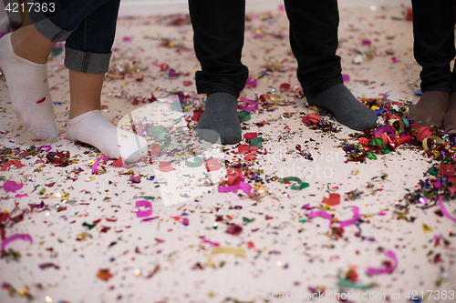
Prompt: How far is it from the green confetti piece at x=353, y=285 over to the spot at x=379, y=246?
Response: It comes to 0.4 feet.

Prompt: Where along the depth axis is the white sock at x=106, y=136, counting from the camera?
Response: Roughly 4.4 feet from the viewpoint.

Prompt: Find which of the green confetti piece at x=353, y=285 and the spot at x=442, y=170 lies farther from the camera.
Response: The more distant is the spot at x=442, y=170.

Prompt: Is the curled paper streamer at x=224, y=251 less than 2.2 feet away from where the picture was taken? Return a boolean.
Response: False

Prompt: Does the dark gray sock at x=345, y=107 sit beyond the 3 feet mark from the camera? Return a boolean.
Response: True

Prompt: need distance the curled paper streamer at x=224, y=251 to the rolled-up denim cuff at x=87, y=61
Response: Somewhere around 2.1 feet.

